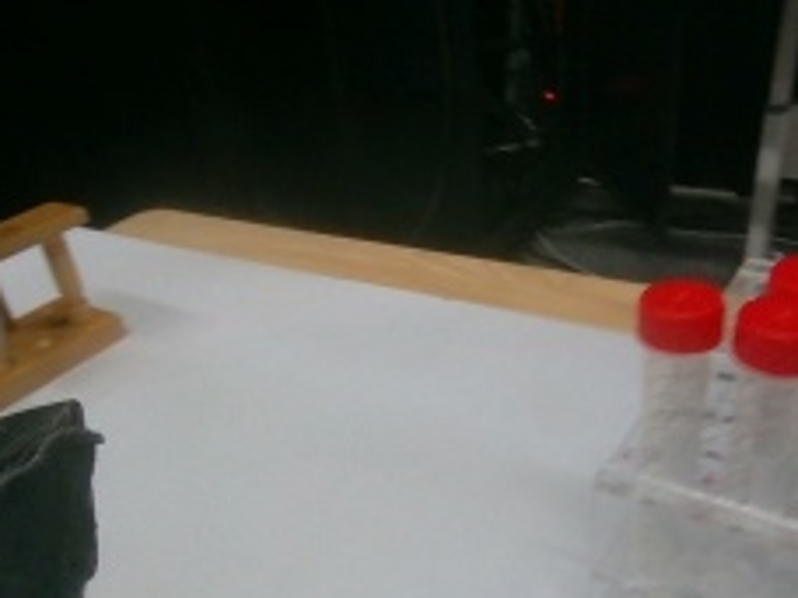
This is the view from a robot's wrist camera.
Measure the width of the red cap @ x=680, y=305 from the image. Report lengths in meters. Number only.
0.019
